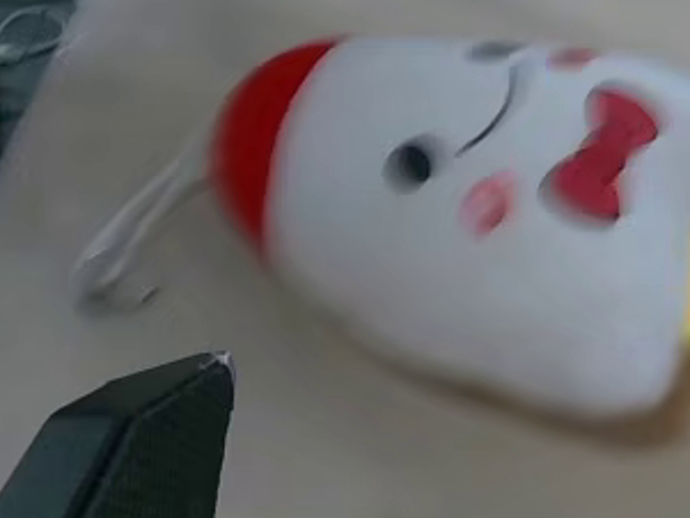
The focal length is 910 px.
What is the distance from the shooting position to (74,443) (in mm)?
75

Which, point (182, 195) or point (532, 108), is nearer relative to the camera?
point (532, 108)

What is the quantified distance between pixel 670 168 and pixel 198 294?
10.1 cm

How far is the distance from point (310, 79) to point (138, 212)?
62 millimetres

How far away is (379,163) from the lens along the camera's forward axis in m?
0.162

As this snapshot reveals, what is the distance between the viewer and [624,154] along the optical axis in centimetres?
15.3

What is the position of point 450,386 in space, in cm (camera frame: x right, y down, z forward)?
(2.1, 2.5, 17.5)

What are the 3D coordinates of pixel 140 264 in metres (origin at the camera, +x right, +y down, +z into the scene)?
(-0.044, 0.001, 0.206)

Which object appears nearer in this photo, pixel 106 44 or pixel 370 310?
pixel 370 310

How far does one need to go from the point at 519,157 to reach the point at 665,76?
37 mm

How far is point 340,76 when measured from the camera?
17.5 cm

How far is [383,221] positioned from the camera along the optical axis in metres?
0.159

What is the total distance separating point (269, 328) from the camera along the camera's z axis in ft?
0.624

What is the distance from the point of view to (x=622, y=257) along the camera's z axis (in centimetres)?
14.5

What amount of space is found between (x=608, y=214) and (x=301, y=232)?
55 mm

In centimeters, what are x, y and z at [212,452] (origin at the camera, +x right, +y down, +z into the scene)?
(-1.3, 2.0, 9.5)

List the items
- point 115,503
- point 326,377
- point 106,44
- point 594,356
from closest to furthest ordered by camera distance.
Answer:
point 115,503
point 594,356
point 326,377
point 106,44

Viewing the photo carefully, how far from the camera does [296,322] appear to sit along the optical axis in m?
0.191

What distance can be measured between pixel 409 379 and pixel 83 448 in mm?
109

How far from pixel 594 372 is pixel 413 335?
0.107ft

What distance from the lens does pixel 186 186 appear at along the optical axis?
0.222 metres

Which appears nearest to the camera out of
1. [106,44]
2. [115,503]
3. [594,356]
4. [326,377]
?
[115,503]

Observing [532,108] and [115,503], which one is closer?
[115,503]
